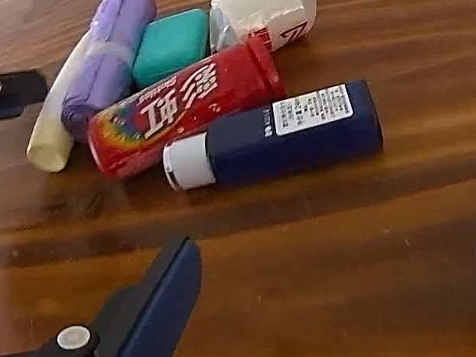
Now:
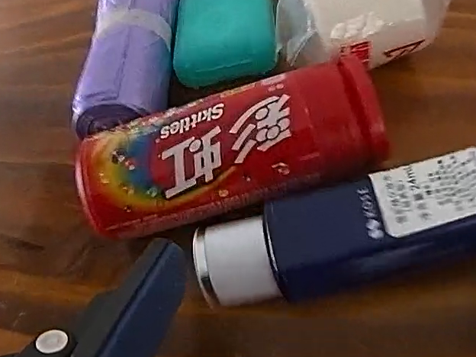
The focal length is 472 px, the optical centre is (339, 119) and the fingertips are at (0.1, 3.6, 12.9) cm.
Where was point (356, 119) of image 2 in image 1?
[260, 74]
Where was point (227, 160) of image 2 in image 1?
[181, 107]
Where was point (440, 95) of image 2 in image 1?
[330, 57]
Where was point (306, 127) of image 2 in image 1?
[227, 80]
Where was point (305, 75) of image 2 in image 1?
[225, 53]
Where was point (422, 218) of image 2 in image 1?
[299, 124]
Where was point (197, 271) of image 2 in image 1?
[166, 170]
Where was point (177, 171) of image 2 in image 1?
[150, 120]
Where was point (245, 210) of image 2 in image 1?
[193, 133]
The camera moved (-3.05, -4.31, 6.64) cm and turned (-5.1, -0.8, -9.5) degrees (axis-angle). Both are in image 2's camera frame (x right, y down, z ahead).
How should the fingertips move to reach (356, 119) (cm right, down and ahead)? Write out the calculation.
Match in image 1: (260, 74)
Lens distortion: small
Without the rotation = (260, 74) rotated by (5.1, 0.8, 9.5) degrees = (278, 19)
Shift in y = 19 − 119 = -100 px
Pixels from centre = 19 − 119 = -100 px
Depth = (focal length × move down − pixels from centre × move ahead) ÷ shift = (472 × (-4.31) − (-100) × 6.64) ÷ (-100) = (-2034.32 − (-664)) ÷ (-100) = -1370.32 ÷ (-100) = 13.7 cm
Right of the camera = (x − centre x) × depth ÷ focal length = (356 − 339) × 13.7 ÷ 472 = 0.5 cm
Down from the camera = (y − centre y) × depth ÷ focal length = (119 − 119) × 13.7 ÷ 472 = 0.0 cm
Offset = (right, down, depth) − fingertips = (0.5, 0.0, 13.7) − (0.1, 3.6, 12.9) = (0.4, -3.6, 0.8) cm
If I closed now, would that point be between the fingertips? no
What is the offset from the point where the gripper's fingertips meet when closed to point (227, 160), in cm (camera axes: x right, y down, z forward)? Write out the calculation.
Match in image 1: (181, 107)
Lens distortion: small
Without the rotation = (181, 107) rotated by (5.1, 0.8, 9.5) degrees = (195, 40)
Shift in y = 40 − 160 = -120 px
Pixels from centre = 40 − 119 = -79 px
Depth = (focal length × move down − pixels from centre × move ahead) ÷ shift = (472 × (-4.31) − (-79) × 6.64) ÷ (-120) = (-2034.32 − (-524.56)) ÷ (-120) = -1509.76 ÷ (-120) = 12.6 cm
Right of the camera = (x − centre x) × depth ÷ focal length = (227 − 339) × 12.6 ÷ 472 = -3.0 cm
Down from the camera = (y − centre y) × depth ÷ focal length = (160 − 119) × 12.6 ÷ 472 = 1.1 cm
Offset = (right, down, depth) − fingertips = (-3.0, 1.1, 12.6) − (0.1, 3.6, 12.9) = (-3.1, -2.5, -0.3) cm
If I closed now, would that point be between the fingertips? no
